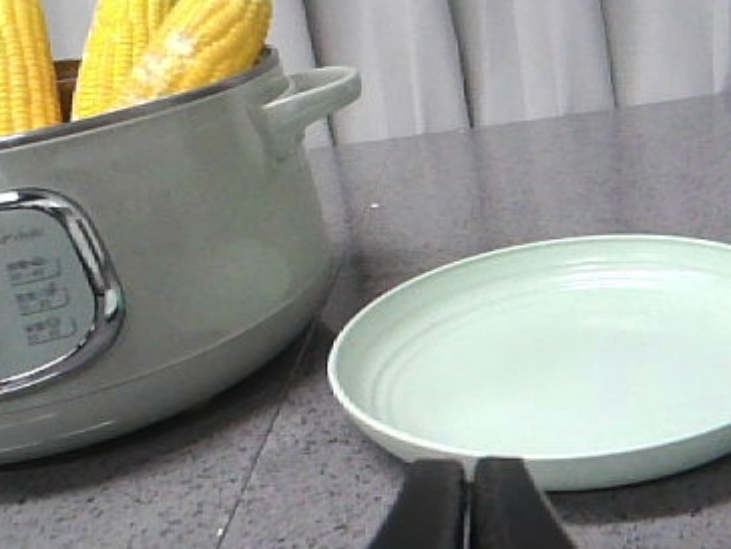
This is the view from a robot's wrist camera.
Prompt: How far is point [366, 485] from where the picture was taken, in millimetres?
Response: 364 mm

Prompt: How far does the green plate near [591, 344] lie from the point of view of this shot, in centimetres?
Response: 42 cm

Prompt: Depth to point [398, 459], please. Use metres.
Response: 0.38 m

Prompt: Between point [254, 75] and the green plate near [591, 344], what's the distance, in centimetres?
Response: 18 cm

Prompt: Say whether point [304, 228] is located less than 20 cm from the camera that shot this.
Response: No

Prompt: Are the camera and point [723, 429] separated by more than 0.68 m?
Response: No

